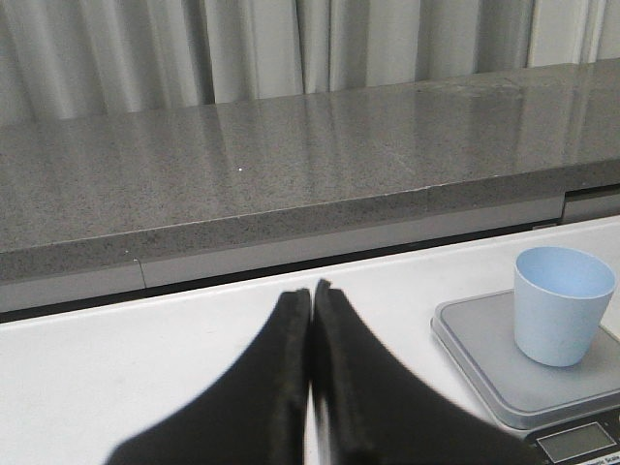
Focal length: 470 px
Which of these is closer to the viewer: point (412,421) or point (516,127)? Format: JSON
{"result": "point (412,421)"}
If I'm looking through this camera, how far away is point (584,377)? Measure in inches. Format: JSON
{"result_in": 15.7}
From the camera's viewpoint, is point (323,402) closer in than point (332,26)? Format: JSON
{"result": true}
